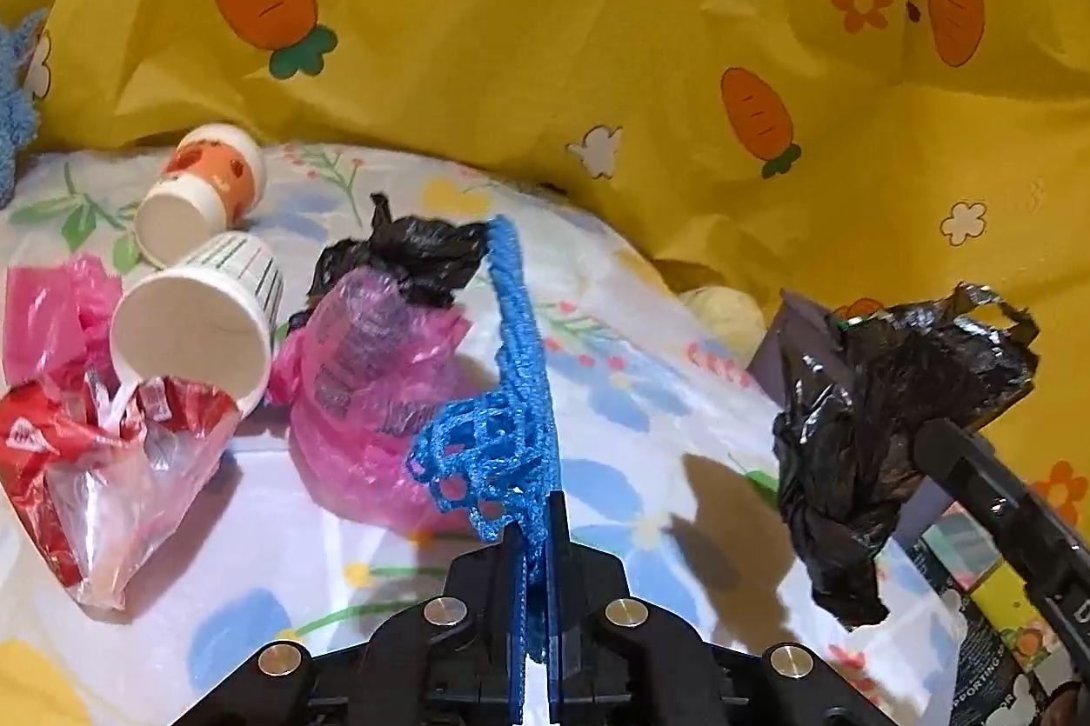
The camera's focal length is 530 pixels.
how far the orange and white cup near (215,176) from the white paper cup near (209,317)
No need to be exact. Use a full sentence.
The distance from the orange and white cup near (215,176) to the white paper cup near (209,317) is 6 inches.
